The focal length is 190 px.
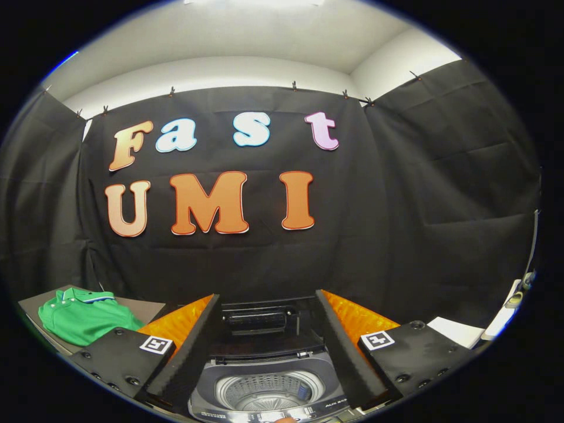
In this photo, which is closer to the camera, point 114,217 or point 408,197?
point 114,217

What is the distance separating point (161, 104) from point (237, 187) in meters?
0.850

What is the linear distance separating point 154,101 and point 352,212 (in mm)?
1498

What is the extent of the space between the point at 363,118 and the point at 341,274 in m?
1.209

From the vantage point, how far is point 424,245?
33.92 inches

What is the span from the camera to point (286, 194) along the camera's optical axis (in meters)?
0.953

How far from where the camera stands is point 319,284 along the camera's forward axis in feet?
3.141

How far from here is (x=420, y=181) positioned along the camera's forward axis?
0.899 m

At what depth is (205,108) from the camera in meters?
0.885

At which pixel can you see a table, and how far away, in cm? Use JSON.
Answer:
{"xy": [144, 306], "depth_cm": 33.2}

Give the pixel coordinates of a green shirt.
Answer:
(83,317)

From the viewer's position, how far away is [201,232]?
0.849 metres

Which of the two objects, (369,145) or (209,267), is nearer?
(209,267)

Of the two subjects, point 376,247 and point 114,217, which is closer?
point 114,217

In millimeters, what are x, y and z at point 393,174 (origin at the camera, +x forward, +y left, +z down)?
(1030, -716, -273)

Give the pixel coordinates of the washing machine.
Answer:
(268, 382)

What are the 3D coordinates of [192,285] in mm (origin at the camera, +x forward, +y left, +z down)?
(826, 452, 440)

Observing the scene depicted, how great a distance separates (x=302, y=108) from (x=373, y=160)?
58.4 centimetres

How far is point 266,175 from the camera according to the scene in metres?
0.934

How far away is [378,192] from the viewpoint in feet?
3.492
